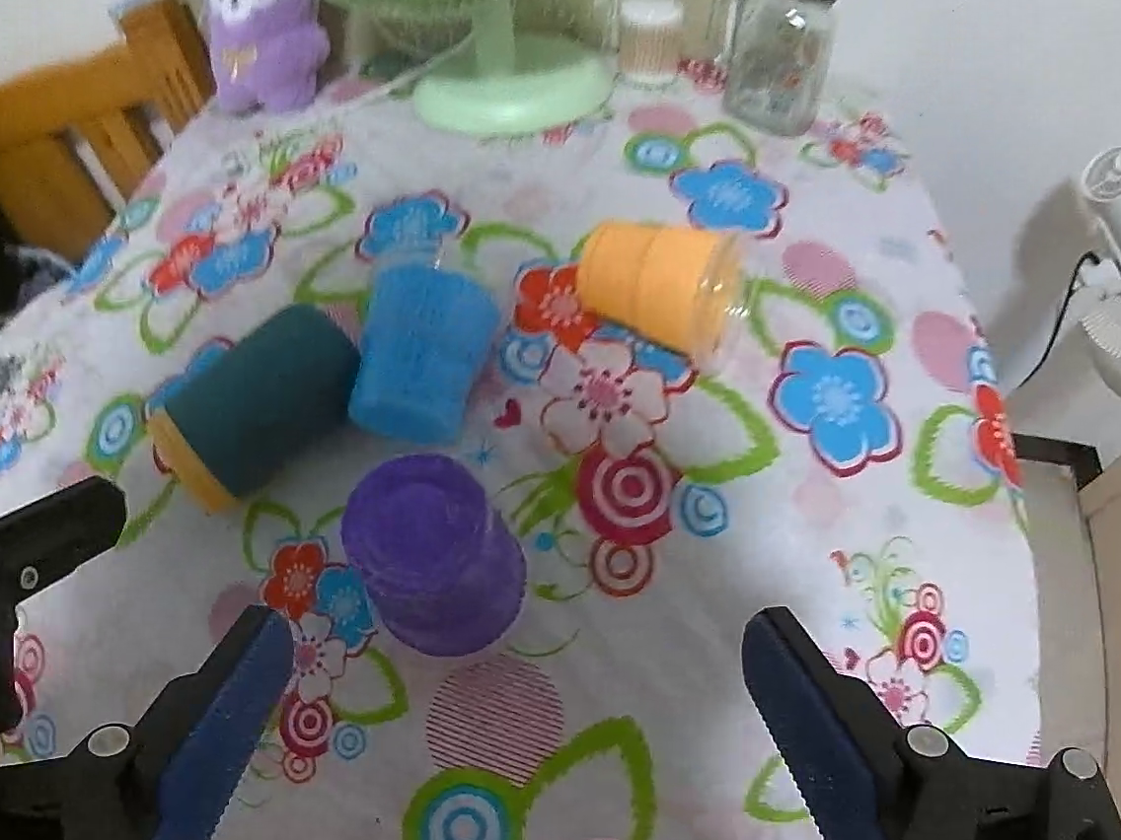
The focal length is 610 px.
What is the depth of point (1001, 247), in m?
0.581
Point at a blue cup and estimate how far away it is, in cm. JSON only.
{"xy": [423, 356], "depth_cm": 26.7}
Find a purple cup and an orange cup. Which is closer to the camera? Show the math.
Purple cup: at (438, 553), depth ≈ 19.7 cm
Orange cup: at (660, 287), depth ≈ 27.7 cm
Depths: 19.7 < 27.7
Closer to the camera: purple cup
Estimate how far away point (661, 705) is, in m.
0.237
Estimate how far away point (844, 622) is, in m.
0.243
